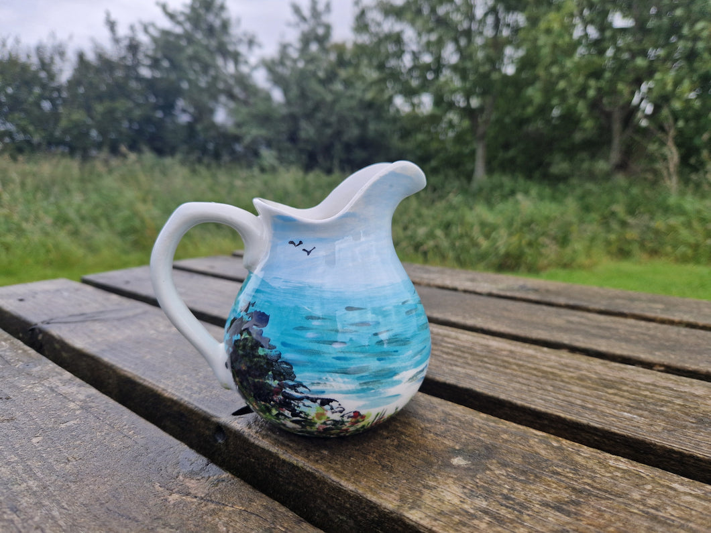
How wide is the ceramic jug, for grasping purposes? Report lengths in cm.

roughly 10.9 cm

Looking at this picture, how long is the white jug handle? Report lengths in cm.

roughly 8.7 cm

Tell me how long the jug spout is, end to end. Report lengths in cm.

roughly 5.1 cm

